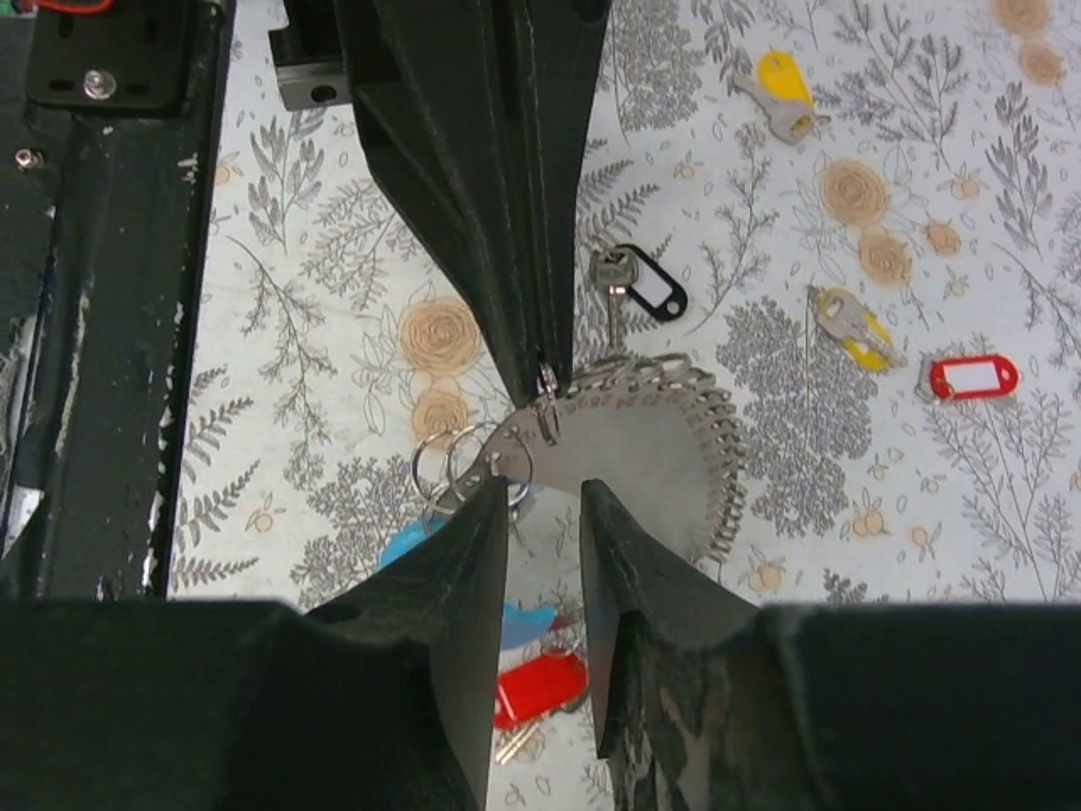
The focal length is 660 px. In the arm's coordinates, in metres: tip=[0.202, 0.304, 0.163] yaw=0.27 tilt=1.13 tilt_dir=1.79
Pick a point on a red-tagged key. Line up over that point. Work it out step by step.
Red-tagged key: pixel (531, 691)
Where the gripper would land: (513, 539)
Offset right in the picture ≈ 0.008 m
Offset up in the picture ≈ -0.064 m
Picture right, in the arm's axes = (cos(yaw), sin(yaw)) = (cos(0.27), sin(0.27)) = (0.964, 0.267)
Picture up, in the arm's axes = (-sin(yaw), cos(yaw)) = (-0.267, 0.964)
Move = offset right * picture right + offset up * picture up = 0.008 * (0.964, 0.267) + (-0.064) * (-0.267, 0.964) = (0.025, -0.060) m
New position = tip + move = (0.202, 0.304) + (0.025, -0.060) = (0.227, 0.244) m
Distance to move = sqrt(0.025^2 + (-0.060)^2) = 0.065 m
Lined up before the move (within 0.02 m)? 0.065 >= 0.02, so no
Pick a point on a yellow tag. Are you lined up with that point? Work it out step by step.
Yellow tag: pixel (779, 71)
Where the gripper would land: (513, 539)
Offset right in the picture ≈ 0.146 m
Offset up in the picture ≈ 0.260 m
Picture right, in the arm's axes = (cos(yaw), sin(yaw)) = (cos(0.27), sin(0.27)) = (0.964, 0.267)
Picture up, in the arm's axes = (-sin(yaw), cos(yaw)) = (-0.267, 0.964)
Move = offset right * picture right + offset up * picture up = 0.146 * (0.964, 0.267) + 0.260 * (-0.267, 0.964) = (0.071, 0.290) m
New position = tip + move = (0.202, 0.304) + (0.071, 0.290) = (0.273, 0.594) m
Distance to move = sqrt(0.071^2 + 0.290^2) = 0.299 m
Lined up (within 0.02 m)? 0.299 >= 0.02, so no
